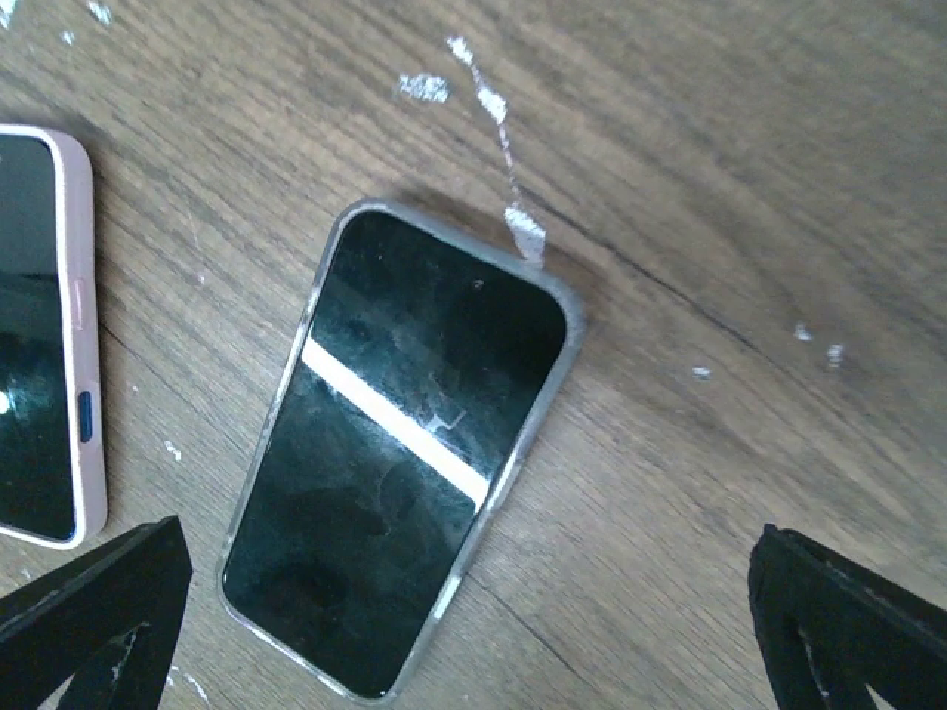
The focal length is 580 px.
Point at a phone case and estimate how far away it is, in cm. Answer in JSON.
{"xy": [438, 230], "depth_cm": 15.3}
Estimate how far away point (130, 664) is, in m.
0.082
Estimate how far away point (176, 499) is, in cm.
21.0
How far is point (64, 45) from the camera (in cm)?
19.4
